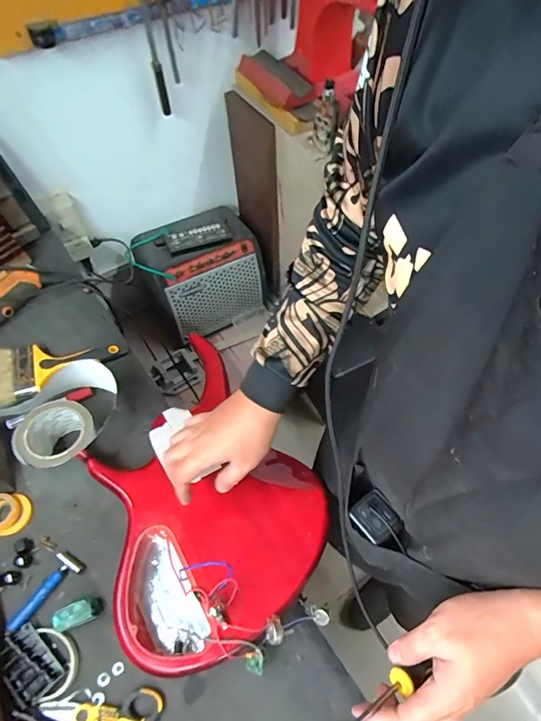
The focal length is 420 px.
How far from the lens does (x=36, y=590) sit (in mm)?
573

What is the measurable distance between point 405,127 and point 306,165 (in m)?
0.939

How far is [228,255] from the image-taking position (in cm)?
117.3

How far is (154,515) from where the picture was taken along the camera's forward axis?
574 millimetres

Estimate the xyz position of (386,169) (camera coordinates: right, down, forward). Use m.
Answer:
(0.069, -0.110, 0.257)

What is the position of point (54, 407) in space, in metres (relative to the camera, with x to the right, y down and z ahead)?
(-0.321, 0.074, 0.659)

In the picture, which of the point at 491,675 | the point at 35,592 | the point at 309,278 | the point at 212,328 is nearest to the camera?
the point at 491,675

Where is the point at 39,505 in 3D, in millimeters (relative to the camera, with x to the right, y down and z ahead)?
(-345, 223, 648)

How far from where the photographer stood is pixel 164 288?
113.5 centimetres

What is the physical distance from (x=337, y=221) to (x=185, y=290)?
0.790m

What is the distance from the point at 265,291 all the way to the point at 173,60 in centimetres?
55.9

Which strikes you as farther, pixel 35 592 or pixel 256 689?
pixel 35 592

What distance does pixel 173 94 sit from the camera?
3.225 ft

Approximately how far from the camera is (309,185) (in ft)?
3.762

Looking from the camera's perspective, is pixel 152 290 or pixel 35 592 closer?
pixel 35 592

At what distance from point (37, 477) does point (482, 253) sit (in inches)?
27.38

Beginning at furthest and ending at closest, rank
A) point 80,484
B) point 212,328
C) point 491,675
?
point 212,328 → point 80,484 → point 491,675

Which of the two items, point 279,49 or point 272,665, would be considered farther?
point 279,49

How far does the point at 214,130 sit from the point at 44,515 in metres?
0.957

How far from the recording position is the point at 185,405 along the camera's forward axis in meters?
1.177

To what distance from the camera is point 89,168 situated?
3.733ft

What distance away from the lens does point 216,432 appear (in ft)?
1.574

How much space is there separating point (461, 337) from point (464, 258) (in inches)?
1.74
